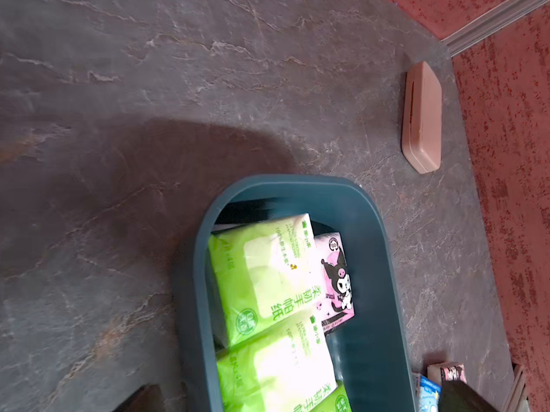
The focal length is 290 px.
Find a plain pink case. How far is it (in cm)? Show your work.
Pixel: (424, 96)
Edge pixels: (420, 173), (423, 61)
Size in the image = sqrt((423 - 420)^2 + (173 - 61)^2) = 112 px
True size: about 16.6 cm
Distance from the camera = focal length * true size / size in the image = 290 * 16.6 / 112 = 43.0 cm
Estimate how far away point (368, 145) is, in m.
0.367
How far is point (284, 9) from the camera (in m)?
0.294
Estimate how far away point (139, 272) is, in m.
0.172
